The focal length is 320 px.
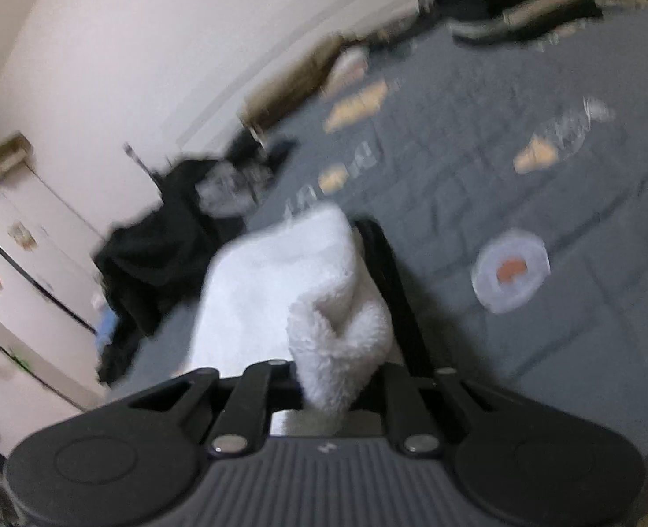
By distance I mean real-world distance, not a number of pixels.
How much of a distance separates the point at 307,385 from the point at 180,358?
49.0 centimetres

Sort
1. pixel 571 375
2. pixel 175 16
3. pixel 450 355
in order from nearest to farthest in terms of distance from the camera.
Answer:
pixel 571 375, pixel 450 355, pixel 175 16

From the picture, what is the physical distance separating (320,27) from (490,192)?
1.618 m

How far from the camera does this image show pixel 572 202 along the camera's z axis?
0.664ft

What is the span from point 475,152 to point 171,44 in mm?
1905

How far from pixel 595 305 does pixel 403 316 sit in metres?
0.141

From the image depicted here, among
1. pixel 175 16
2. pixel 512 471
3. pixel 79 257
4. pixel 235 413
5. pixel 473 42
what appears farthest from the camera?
pixel 79 257

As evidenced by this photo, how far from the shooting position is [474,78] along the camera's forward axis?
456 mm

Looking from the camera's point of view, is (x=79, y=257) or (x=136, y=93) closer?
(x=136, y=93)

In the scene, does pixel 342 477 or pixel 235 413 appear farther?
pixel 235 413

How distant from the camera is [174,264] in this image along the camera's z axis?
591 millimetres

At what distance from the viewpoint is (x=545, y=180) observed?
237mm

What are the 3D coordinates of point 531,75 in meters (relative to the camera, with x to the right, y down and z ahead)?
(0.297, -0.272, 0.343)

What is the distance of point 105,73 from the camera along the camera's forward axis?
4.870ft

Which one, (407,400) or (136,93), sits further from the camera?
(136,93)

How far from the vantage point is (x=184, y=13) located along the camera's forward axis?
132.4 centimetres

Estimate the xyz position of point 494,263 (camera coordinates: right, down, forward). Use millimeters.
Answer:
(133, 0, 231)

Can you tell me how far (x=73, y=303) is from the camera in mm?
1757

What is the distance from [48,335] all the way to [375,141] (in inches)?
86.17

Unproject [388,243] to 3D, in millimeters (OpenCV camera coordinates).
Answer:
(68, -22, 343)

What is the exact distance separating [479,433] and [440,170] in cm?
35.4

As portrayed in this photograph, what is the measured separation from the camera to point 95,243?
7.086 ft

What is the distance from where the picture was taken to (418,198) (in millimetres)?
356
